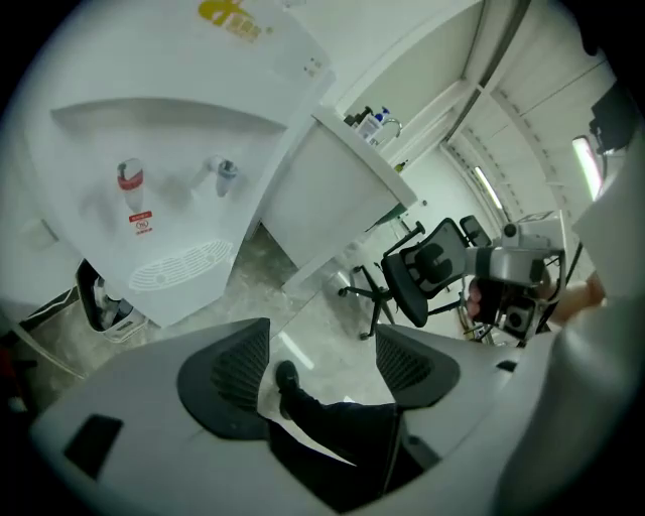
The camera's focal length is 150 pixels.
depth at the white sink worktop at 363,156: 429 millimeters.
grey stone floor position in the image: 303,313
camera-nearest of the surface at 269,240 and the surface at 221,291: The surface at 221,291.
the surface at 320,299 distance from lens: 1028 millimeters.
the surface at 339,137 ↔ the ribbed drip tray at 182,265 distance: 578 millimeters.
